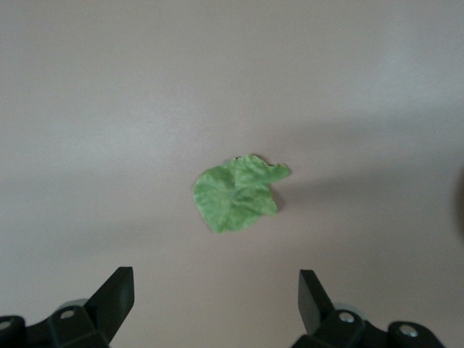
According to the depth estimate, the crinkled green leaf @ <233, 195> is 38.3 cm from the camera.
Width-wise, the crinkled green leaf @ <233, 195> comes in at 8.9 cm.
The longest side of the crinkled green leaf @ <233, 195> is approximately 13.6 cm.
